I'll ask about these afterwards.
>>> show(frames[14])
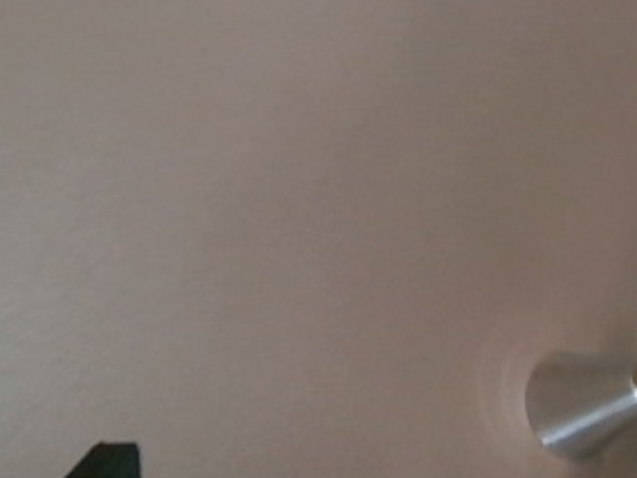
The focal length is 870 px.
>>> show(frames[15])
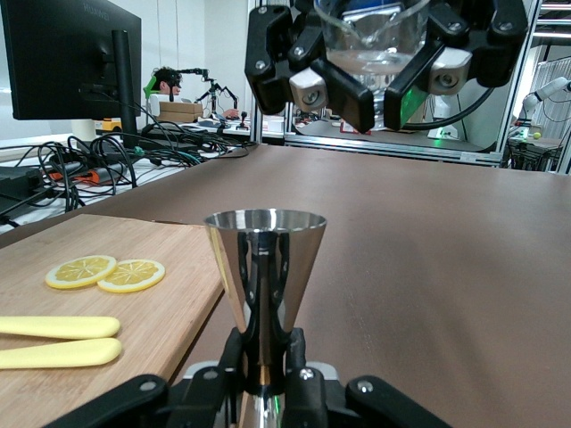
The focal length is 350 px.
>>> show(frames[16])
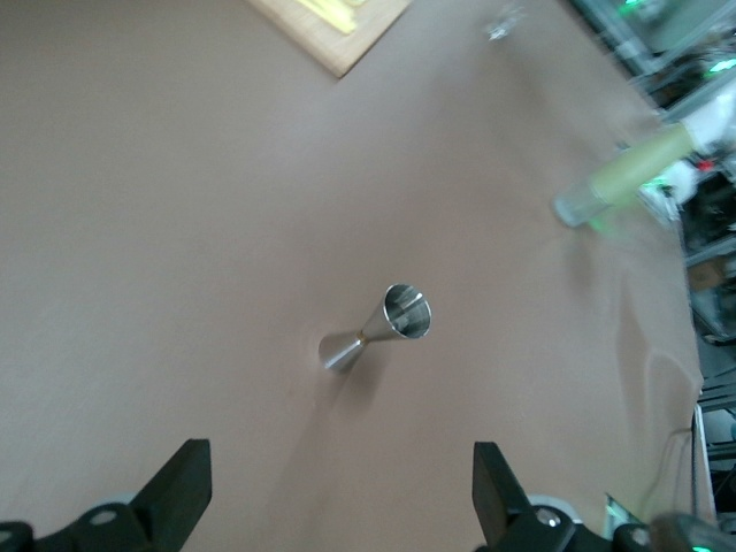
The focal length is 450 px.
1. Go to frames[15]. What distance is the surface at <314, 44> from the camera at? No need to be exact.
221 mm
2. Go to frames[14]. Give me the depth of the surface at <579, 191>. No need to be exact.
374 mm
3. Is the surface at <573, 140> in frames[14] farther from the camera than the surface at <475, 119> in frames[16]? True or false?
false
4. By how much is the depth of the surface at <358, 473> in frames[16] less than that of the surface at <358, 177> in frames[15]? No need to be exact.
539 mm
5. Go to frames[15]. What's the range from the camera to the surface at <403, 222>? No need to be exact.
593 mm
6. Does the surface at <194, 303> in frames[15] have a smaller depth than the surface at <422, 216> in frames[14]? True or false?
true
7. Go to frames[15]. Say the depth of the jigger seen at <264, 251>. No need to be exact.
114 mm
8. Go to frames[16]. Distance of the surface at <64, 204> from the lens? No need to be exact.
356 mm
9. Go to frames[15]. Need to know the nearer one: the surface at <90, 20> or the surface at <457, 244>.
the surface at <457, 244>
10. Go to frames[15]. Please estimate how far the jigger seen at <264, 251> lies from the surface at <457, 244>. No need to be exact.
471 mm
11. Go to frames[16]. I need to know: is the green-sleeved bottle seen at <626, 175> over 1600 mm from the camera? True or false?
false
